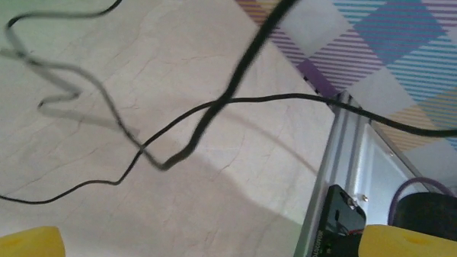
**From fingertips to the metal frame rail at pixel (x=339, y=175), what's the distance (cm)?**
37.6

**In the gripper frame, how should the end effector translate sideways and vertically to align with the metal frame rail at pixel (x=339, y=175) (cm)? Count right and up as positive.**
18.4, -17.0

